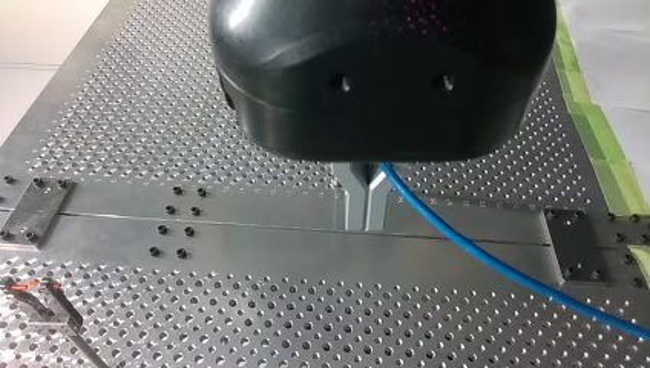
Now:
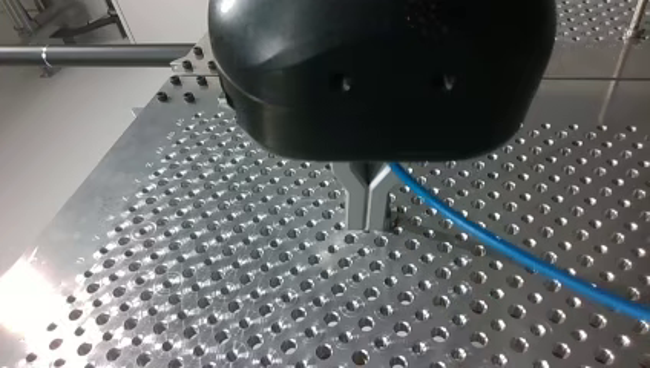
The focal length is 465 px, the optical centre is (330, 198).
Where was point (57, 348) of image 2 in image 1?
out of view
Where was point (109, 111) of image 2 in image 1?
out of view
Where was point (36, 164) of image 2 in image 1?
out of view
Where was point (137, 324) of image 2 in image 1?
out of view
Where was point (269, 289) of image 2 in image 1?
out of view
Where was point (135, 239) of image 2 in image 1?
out of view
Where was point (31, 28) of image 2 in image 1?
out of view
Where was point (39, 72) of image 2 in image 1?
out of view
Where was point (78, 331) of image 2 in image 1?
out of view
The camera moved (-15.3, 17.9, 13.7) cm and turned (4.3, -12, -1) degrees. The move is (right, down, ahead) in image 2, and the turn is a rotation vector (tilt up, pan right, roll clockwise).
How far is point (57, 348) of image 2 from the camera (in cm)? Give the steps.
In image 1: out of view, so can't triangulate
Estimated depth ~ 27.7 cm
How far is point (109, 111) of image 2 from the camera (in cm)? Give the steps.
In image 1: out of view, so can't triangulate
Estimated depth ~ 178.1 cm
